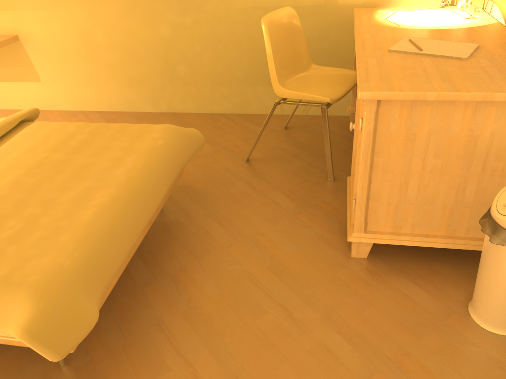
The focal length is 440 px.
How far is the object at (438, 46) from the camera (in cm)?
177.0
